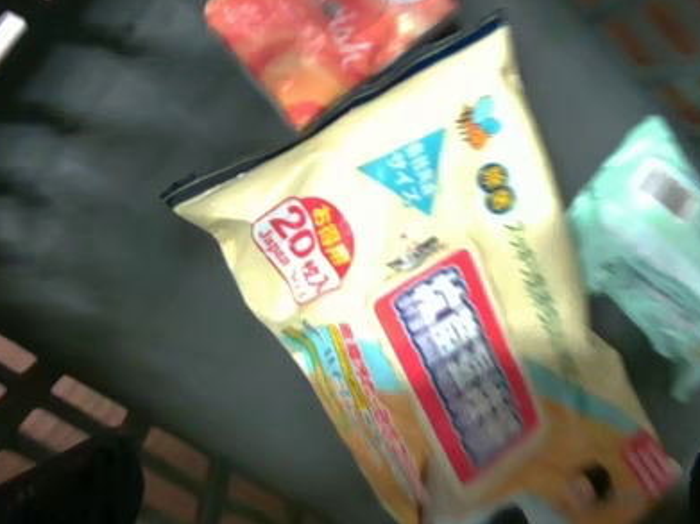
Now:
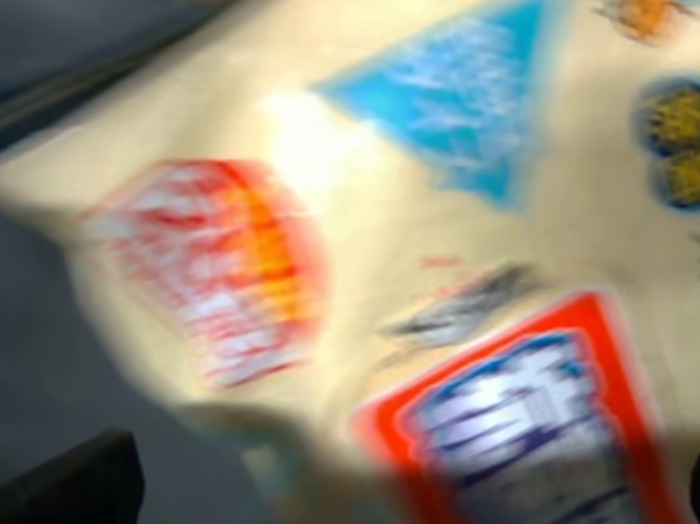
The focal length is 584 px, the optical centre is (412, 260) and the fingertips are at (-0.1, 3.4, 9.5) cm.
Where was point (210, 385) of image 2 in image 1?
[300, 301]
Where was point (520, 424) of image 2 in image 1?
[438, 306]
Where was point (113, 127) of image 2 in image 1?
[261, 185]
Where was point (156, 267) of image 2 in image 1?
[276, 246]
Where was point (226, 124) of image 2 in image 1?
[312, 182]
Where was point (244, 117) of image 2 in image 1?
[321, 179]
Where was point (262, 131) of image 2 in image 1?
[328, 185]
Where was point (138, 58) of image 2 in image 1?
[270, 155]
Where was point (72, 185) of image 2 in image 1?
[240, 211]
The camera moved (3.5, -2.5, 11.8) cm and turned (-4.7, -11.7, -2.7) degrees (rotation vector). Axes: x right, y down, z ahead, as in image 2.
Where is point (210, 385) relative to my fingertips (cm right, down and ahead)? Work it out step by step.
Same point in image 1: (300, 301)
Lens distortion: small
With the camera's turn undone = (300, 301) rotated by (4.7, 11.7, 2.7) degrees = (420, 250)
Disparity in x = 420 - 210 = 210 px
Pixels from centre = 420 - 412 = 8 px
Depth = (focal length * move right - pixels from centre * move ahead) / disparity = (584 * 3.5 - 8 * 11.8) / 210 = (2044 - 94.4) / 210 = 1949.6 / 210 = 9.3 cm
Right of the camera = (x - centre x) * depth / focal length = (210 - 412) * 9.3 / 584 = -3.2 cm
Down from the camera = (y - centre y) * depth / focal length = (385 - 260) * 9.3 / 584 = 2.0 cm
Offset = (right, down, depth) - fingertips = (-3.2, 2.0, 9.3) - (-0.1, 3.4, 9.5) = (-3.1, -1.4, -0.2) cm
Between the fingers? maybe
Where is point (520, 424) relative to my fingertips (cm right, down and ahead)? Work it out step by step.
Same point in image 1: (438, 306)
Lens distortion: small
With the camera's turn undone = (438, 306) rotated by (4.7, 11.7, 2.7) degrees = (559, 263)
Disparity in y = 263 - 424 = -161 px
Pixels from centre = 263 - 260 = 3 px
Depth = (focal length * move down - pixels from centre * move ahead) / disparity = (584 * (-2.5) - 3 * 11.8) / (-161) = (-1460 - 35.4) / (-161) = -1495.4 / (-161) = 9.3 cm
Right of the camera = (x - centre x) * depth / focal length = (520 - 412) * 9.3 / 584 = 1.7 cm
Down from the camera = (y - centre y) * depth / focal length = (424 - 260) * 9.3 / 584 = 2.6 cm
Offset = (right, down, depth) - fingertips = (1.7, 2.6, 9.3) - (-0.1, 3.4, 9.5) = (1.8, -0.8, -0.2) cm
Between the fingers? yes
